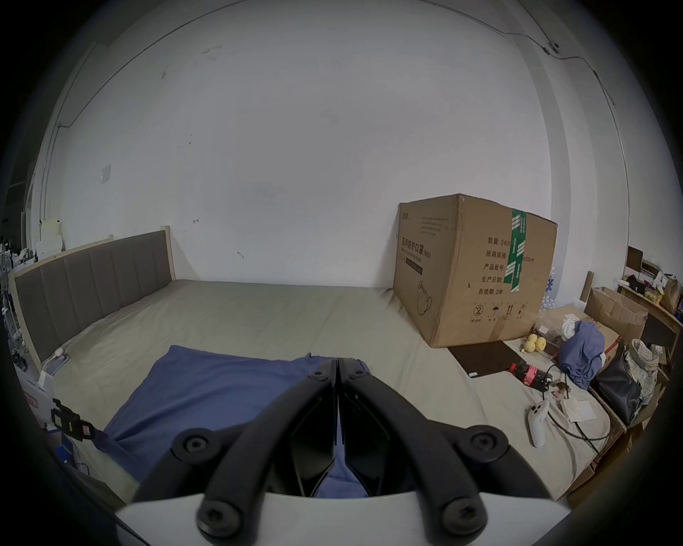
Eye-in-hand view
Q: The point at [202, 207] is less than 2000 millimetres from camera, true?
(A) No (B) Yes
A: (B)
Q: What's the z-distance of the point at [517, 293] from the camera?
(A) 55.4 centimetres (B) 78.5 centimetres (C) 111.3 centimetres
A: (A)
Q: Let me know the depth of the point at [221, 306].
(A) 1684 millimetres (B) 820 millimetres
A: (B)
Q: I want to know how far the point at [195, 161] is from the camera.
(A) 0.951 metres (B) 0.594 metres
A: (A)
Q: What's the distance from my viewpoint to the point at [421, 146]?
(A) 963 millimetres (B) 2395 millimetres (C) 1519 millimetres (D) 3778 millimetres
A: (A)
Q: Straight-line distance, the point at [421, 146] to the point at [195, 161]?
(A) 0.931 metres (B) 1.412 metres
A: (B)
